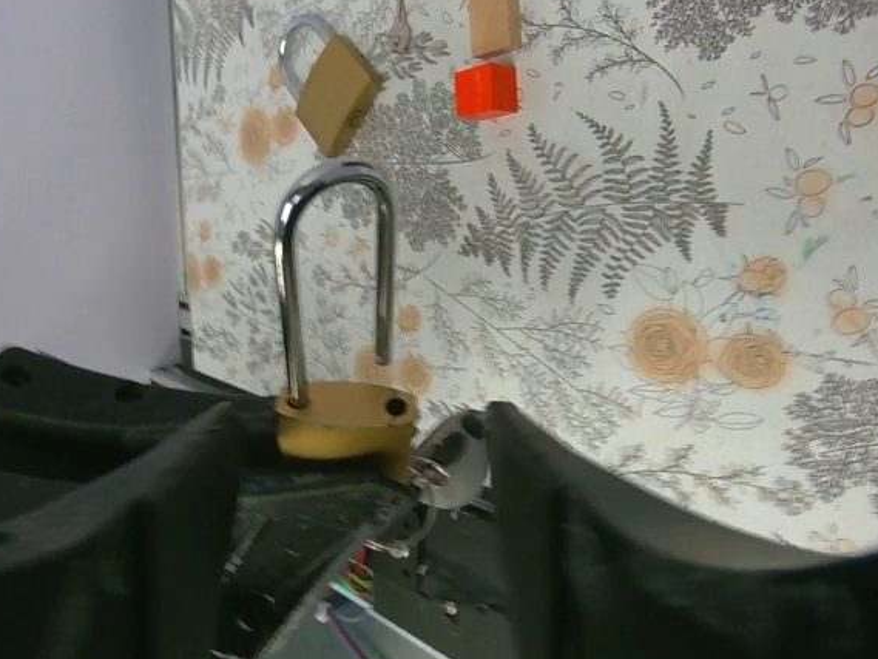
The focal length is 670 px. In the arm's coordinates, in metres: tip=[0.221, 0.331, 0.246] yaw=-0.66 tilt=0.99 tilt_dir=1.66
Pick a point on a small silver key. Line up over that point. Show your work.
Small silver key: at (400, 34)
Spot straight below the gripper: (363, 418)
Offset right in the image ≈ -0.211 m, ignoring height (the point only appears right of the landing spot because of the viewpoint)
Offset up in the image ≈ 0.149 m
Image right, in the arm's axes = (cos(yaw), sin(yaw)) = (cos(-0.66), sin(-0.66)) = (0.790, -0.613)
Image up, in the arm's axes = (-sin(yaw), cos(yaw)) = (0.613, 0.790)
Move = offset right * image right + offset up * image up = -0.211 * (0.790, -0.613) + 0.149 * (0.613, 0.790) = (-0.075, 0.247) m
Target = tip + move = (0.221, 0.331) + (-0.075, 0.247) = (0.146, 0.578) m
Length of the move = sqrt((-0.075)^2 + 0.247^2) = 0.258 m
Already lined up (within 0.02 m)? 0.258 >= 0.02, so no
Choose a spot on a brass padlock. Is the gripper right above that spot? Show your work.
Brass padlock: at (335, 96)
Spot straight below the gripper: (363, 418)
Offset right in the image ≈ -0.257 m
Offset up in the image ≈ 0.114 m
Image right, in the arm's axes = (cos(yaw), sin(yaw)) = (cos(-0.66), sin(-0.66)) = (0.790, -0.613)
Image up, in the arm's axes = (-sin(yaw), cos(yaw)) = (0.613, 0.790)
Move = offset right * image right + offset up * image up = -0.257 * (0.790, -0.613) + 0.114 * (0.613, 0.790) = (-0.133, 0.248) m
Target = tip + move = (0.221, 0.331) + (-0.133, 0.248) = (0.088, 0.579) m
Length of the move = sqrt((-0.133)^2 + 0.248^2) = 0.281 m
Lined up (within 0.02 m)? 0.281 >= 0.02, so no
